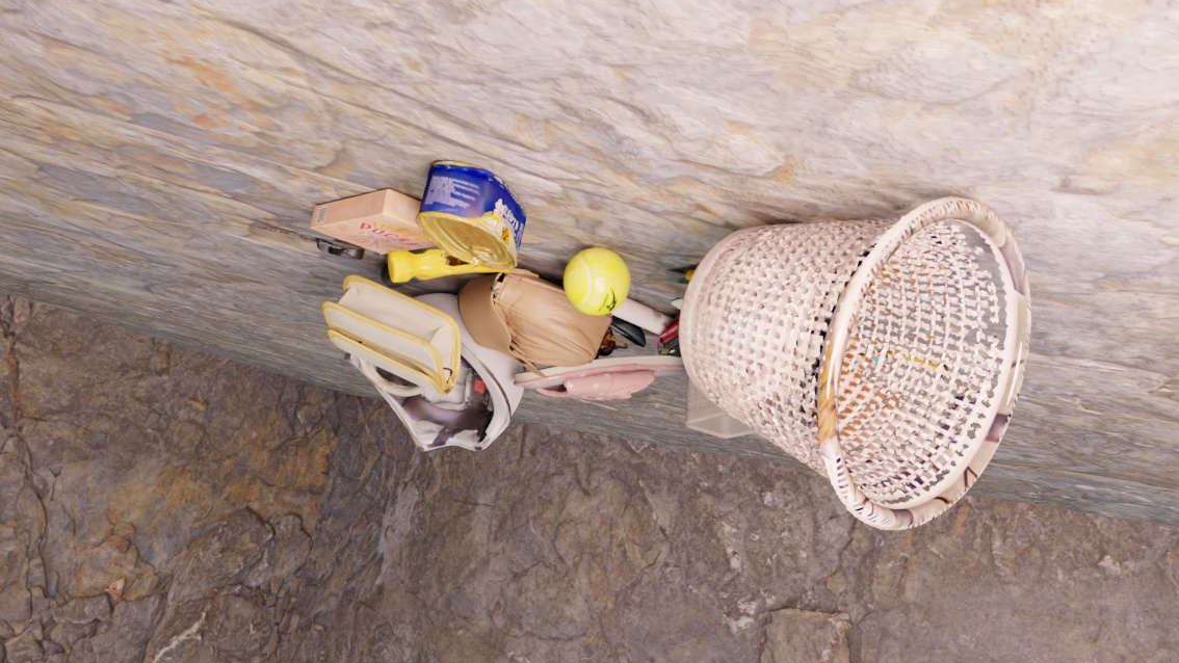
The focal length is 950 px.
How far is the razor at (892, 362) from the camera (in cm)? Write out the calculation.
Opposite edges: (848, 355), (949, 368)
Actual size parallel to the image plane ≈ 11.9 cm
Apparent size = √((949 − 848)² + (368 − 355)²) = 102 px
Depth = focal length × actual size / apparent size = 950 × 11.9 / 102 = 110.8 cm
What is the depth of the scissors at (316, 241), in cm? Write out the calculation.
Opposite edges: (248, 226), (378, 258)
Actual size parallel to the image plane ≈ 14.8 cm
Apparent size = √((378 − 248)² + (258 − 226)²) = 134 px
Depth = focal length × actual size / apparent size = 950 × 14.8 / 134 = 104.9 cm
